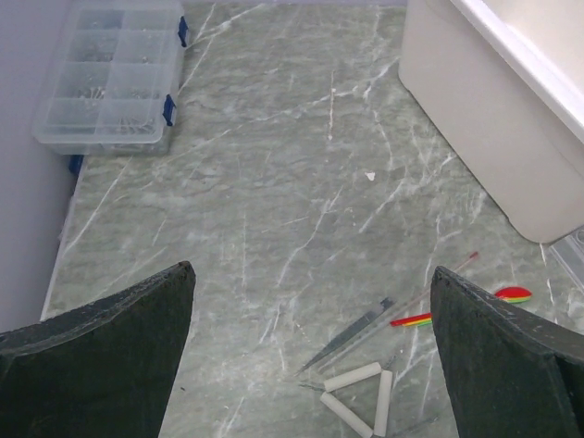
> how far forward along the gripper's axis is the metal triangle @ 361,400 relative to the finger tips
25 mm
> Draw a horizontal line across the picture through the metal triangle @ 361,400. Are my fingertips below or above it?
above
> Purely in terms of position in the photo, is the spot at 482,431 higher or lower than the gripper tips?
lower
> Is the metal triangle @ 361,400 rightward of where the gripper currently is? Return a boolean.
true
